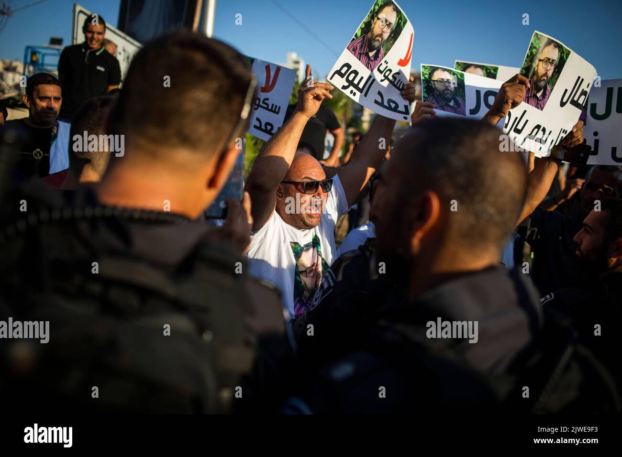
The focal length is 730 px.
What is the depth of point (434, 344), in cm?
120.1
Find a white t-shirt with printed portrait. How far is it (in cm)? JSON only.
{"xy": [297, 253], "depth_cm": 203.9}
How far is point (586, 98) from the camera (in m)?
2.319
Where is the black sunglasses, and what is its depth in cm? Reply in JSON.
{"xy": [312, 185], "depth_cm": 213.3}
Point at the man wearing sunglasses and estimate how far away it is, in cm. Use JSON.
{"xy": [306, 198], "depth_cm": 211.5}
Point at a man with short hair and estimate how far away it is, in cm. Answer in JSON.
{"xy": [428, 279], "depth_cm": 131.0}
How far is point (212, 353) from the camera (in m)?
1.128
